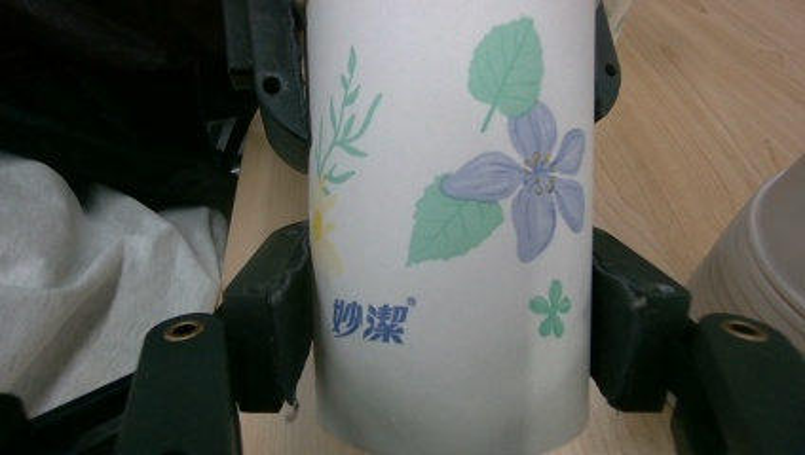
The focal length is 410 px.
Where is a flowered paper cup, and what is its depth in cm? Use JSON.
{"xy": [450, 80], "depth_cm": 6.6}
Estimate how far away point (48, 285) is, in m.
0.215
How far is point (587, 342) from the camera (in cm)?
7.7
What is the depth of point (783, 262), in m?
0.107
